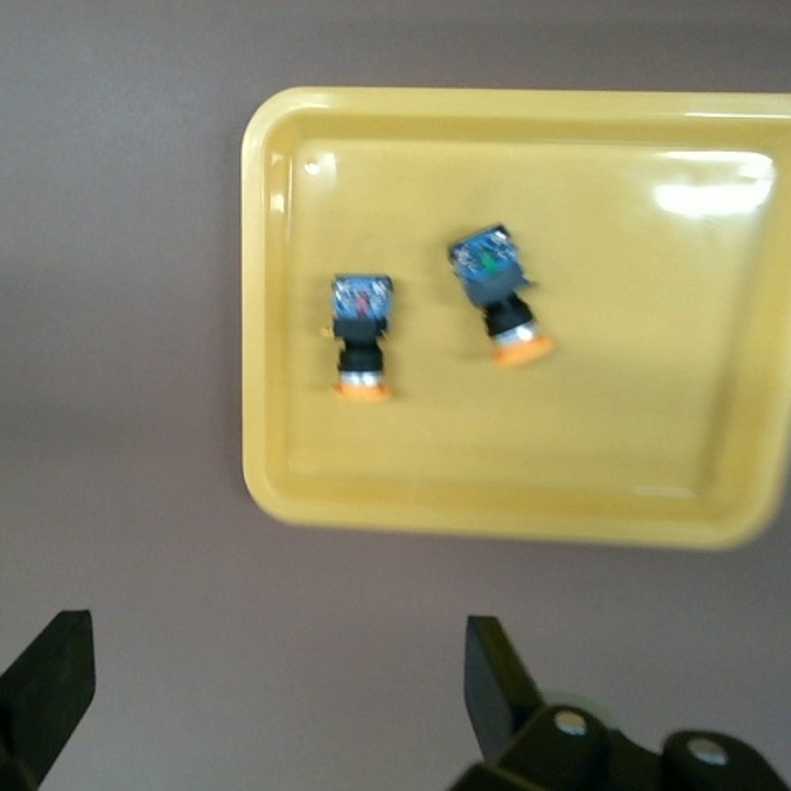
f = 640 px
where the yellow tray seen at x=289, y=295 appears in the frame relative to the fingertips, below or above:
above
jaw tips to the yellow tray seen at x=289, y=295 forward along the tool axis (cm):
26.2
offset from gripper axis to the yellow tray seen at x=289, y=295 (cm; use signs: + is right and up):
-1.1, 9.6
